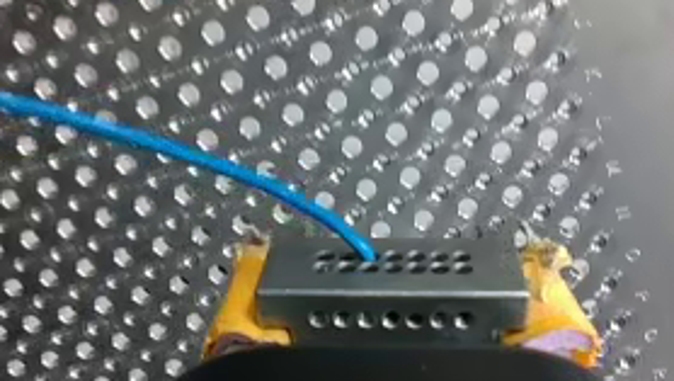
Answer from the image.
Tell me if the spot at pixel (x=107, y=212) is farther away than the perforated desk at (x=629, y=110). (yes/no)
yes
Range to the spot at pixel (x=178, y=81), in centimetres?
34.8
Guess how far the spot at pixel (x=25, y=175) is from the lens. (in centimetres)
37.6
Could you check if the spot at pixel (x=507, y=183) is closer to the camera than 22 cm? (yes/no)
no
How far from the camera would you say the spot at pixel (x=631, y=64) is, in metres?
0.311
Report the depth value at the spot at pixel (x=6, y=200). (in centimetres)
38.2
